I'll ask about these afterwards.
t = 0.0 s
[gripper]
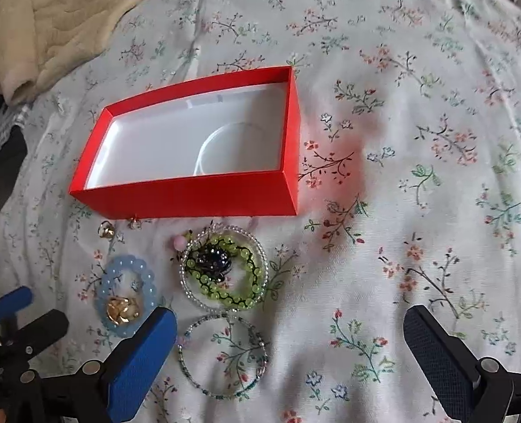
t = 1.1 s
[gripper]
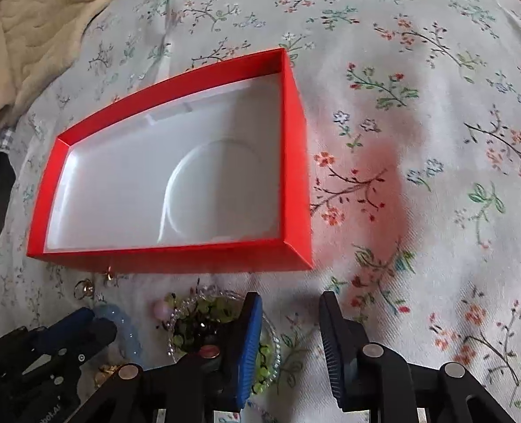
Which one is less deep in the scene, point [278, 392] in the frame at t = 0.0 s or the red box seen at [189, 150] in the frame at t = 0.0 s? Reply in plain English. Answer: Closer: point [278, 392] in the frame at t = 0.0 s
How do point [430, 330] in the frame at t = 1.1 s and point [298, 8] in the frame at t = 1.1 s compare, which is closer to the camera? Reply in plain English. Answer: It looks like point [430, 330] in the frame at t = 1.1 s is nearer.
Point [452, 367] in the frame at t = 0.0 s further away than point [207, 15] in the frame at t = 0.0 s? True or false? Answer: false
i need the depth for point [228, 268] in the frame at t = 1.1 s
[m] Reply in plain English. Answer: That's 0.127 m.
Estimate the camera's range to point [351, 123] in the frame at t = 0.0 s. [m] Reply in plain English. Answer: I'd estimate 0.204 m.
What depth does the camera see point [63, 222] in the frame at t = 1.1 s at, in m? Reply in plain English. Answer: It's about 0.152 m away.
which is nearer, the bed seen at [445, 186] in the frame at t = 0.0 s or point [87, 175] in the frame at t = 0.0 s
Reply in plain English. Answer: Looks like the bed seen at [445, 186] in the frame at t = 0.0 s.
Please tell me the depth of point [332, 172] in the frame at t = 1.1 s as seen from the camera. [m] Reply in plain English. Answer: Close to 0.144 m.
